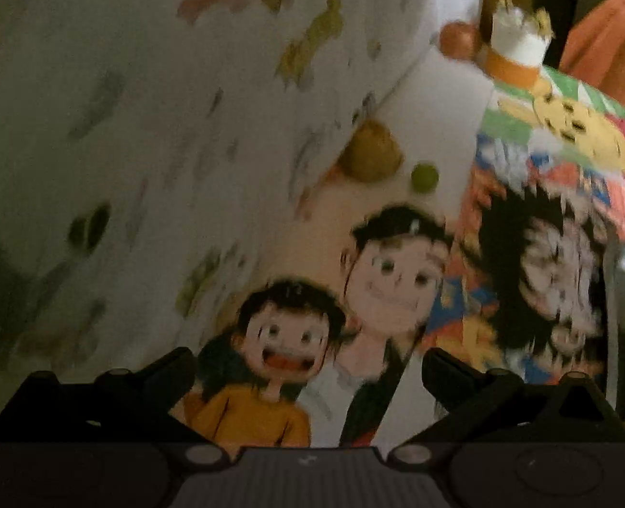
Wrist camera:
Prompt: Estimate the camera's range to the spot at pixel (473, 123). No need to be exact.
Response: Along the camera's viewing axis, the spot at pixel (473, 123) is 14 inches out.

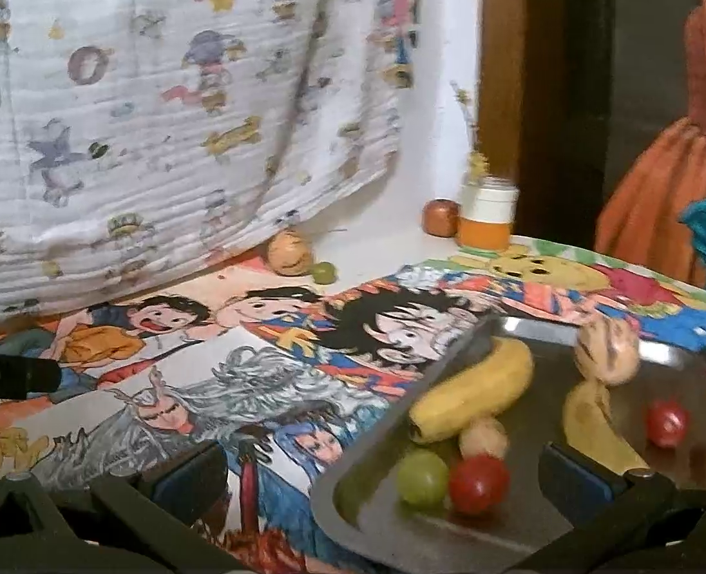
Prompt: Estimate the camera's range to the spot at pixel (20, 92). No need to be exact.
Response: Along the camera's viewing axis, the spot at pixel (20, 92) is 12 inches out.

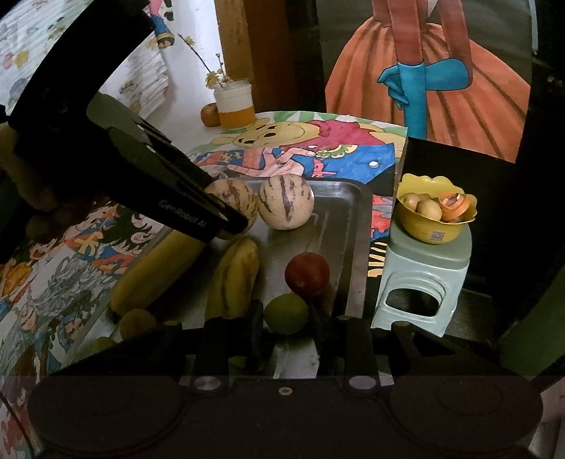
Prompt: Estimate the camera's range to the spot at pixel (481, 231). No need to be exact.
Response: Along the camera's viewing axis, the spot at pixel (481, 231) is 28 inches out.

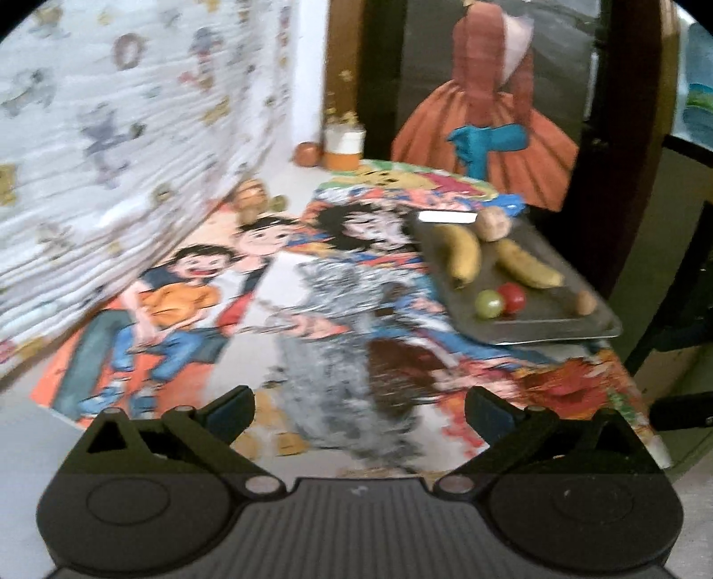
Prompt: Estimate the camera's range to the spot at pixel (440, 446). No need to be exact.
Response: Along the camera's viewing axis, the spot at pixel (440, 446) is 7 inches out.

